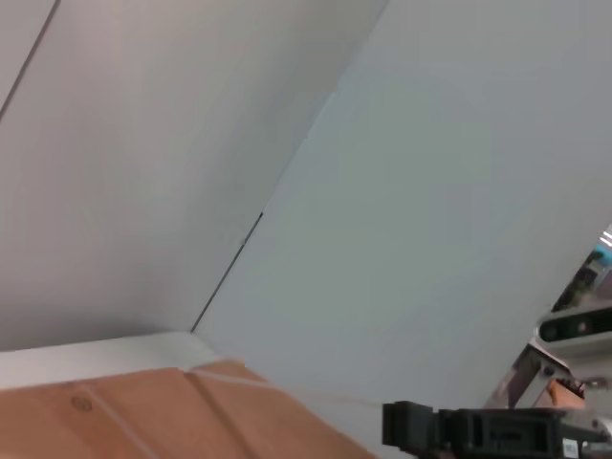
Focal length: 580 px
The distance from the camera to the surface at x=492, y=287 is 71.8 cm.
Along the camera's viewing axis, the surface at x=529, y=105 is 71.6 cm out.
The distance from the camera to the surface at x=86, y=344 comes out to 71.7 cm.
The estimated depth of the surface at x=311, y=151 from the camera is 84.5 cm.
